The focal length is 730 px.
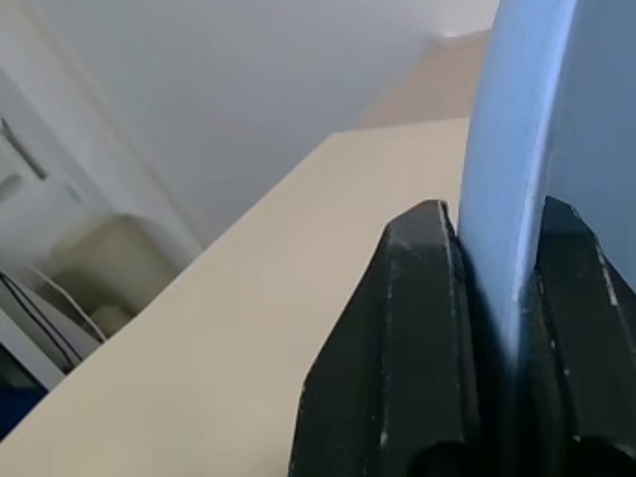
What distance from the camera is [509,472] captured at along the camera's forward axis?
0.221 ft

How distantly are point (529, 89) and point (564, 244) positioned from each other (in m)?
0.016

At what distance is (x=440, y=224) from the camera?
0.259ft

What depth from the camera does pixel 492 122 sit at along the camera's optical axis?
7.4cm

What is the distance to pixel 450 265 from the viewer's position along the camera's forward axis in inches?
2.84

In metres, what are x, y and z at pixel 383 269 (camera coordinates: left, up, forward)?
(-0.007, -0.003, 0.073)

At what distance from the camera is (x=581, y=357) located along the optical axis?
0.202ft

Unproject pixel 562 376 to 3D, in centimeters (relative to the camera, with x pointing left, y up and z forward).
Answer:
(-2.1, -1.2, 6.1)

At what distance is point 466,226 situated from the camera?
7.6 centimetres

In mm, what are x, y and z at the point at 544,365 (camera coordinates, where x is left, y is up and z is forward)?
(-20, -11, 63)

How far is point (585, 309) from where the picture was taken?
0.065 meters

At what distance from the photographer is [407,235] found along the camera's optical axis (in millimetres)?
77

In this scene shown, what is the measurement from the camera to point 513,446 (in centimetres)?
6.7
